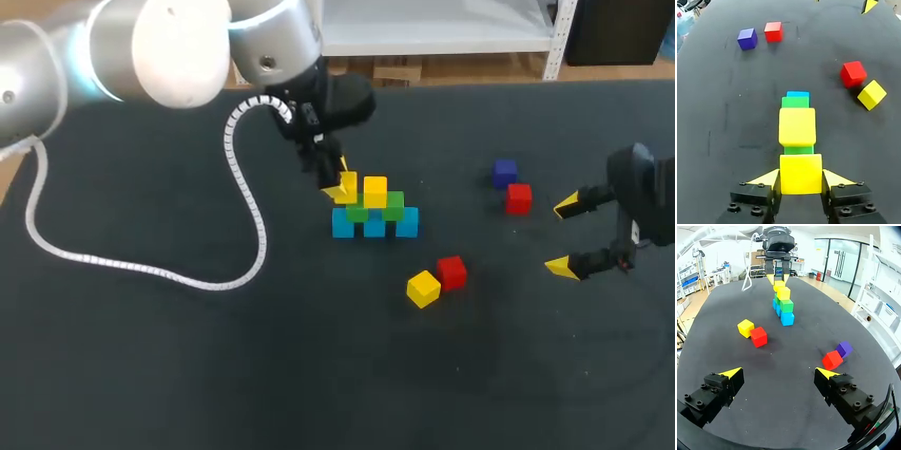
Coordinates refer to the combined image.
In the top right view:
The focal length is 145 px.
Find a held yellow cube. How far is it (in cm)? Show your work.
Pixel: (800, 172)
Edges: (779, 174), (822, 174)
Size in the image = 822 − 779 = 43 px
True size ≈ 3.1 cm
Depth = focal length × true size ÷ size in the image = 145 × 3.1 ÷ 43 = 10.5 cm
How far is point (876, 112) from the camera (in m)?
0.219
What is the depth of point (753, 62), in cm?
24.9
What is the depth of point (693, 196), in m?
0.175
